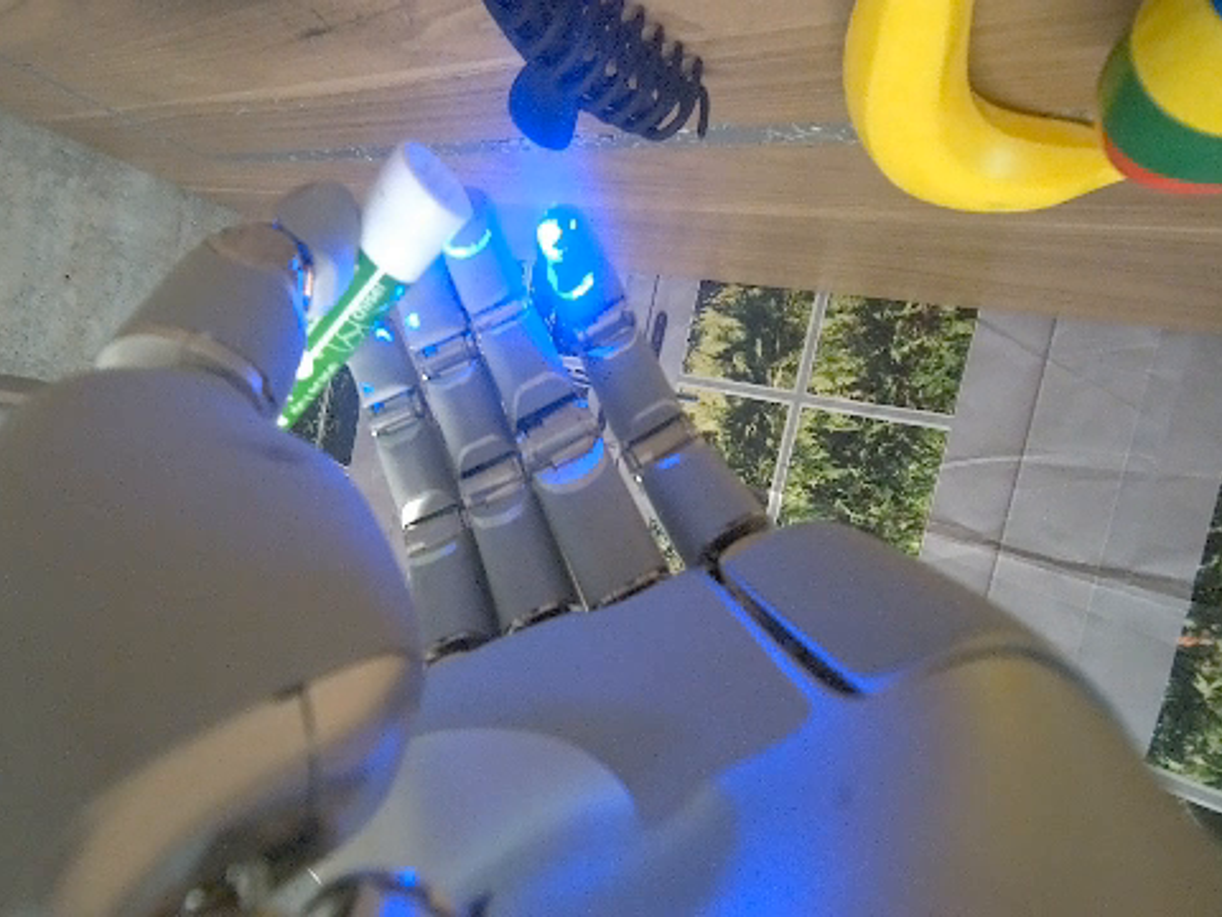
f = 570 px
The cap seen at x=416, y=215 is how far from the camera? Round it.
5 inches.
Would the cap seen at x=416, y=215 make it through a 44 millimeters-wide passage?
Yes
